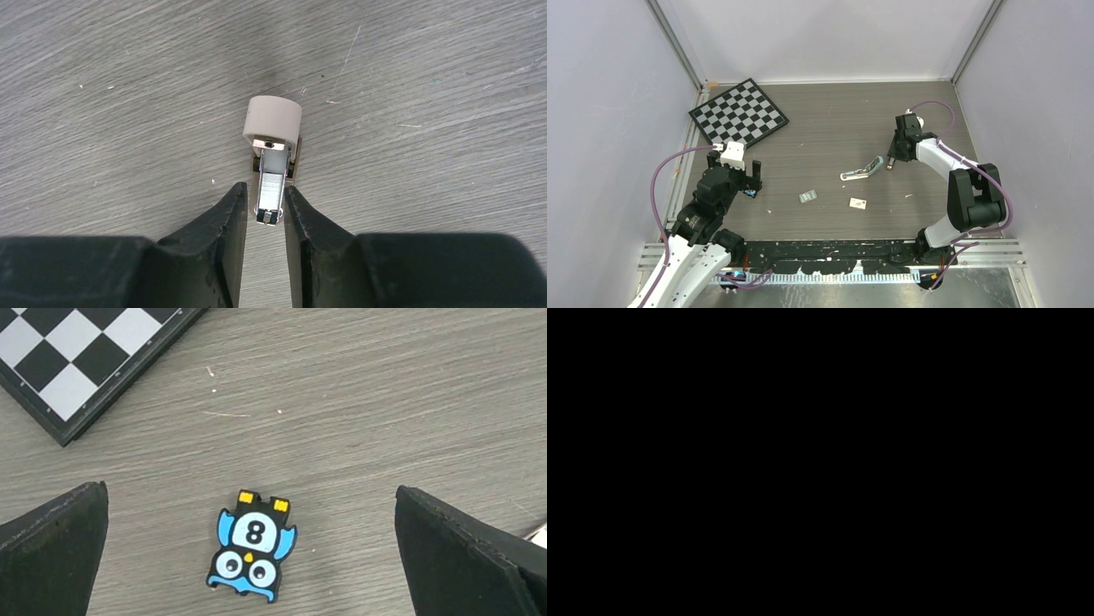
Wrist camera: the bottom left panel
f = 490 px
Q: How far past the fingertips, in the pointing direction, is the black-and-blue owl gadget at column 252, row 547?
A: Approximately 0.070 m.
